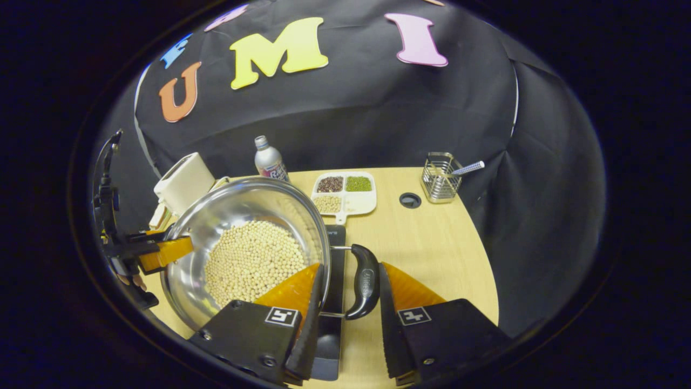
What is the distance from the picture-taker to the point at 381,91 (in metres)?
0.447

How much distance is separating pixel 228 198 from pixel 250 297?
168 mm

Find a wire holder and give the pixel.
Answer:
[440, 183]

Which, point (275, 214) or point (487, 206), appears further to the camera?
point (487, 206)

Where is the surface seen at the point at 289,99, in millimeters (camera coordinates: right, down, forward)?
(-190, -371, 470)

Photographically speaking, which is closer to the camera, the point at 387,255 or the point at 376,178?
the point at 387,255

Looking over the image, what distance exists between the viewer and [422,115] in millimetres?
495

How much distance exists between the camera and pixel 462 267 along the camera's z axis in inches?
9.80

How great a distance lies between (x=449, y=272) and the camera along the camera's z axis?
0.815ft

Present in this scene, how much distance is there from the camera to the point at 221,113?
0.469 metres

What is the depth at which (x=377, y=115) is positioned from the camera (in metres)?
0.517

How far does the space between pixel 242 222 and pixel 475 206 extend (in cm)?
103.0

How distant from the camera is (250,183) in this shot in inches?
8.79

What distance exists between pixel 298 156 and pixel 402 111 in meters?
0.429

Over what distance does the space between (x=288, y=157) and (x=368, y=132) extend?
0.328 metres

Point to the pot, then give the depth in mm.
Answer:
[243,205], 239 mm

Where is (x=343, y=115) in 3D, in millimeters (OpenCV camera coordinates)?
(-13, -308, 520)

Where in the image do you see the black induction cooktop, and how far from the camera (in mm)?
[336,259], 263 mm

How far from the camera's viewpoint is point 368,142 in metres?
0.598

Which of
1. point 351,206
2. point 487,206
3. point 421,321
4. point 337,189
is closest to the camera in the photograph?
point 421,321
